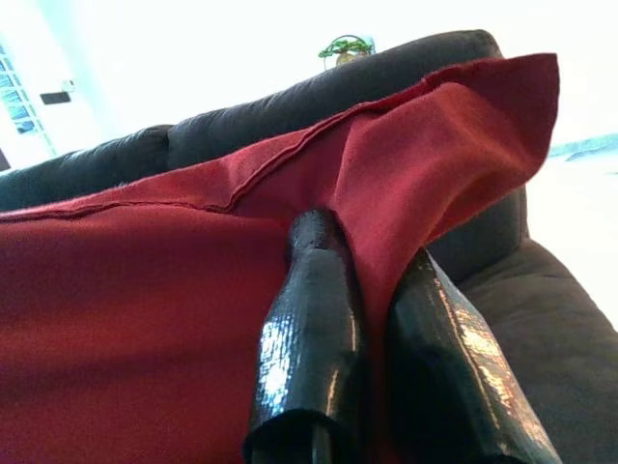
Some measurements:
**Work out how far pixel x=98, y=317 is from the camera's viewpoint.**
9.0 cm

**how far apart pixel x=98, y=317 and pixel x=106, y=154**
82.3 cm

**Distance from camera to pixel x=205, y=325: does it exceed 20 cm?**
no

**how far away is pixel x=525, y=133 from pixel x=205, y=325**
8.4 cm

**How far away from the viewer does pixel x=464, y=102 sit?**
8.3 cm

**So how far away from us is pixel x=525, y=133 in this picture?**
8.7 cm

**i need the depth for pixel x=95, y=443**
7.6 cm

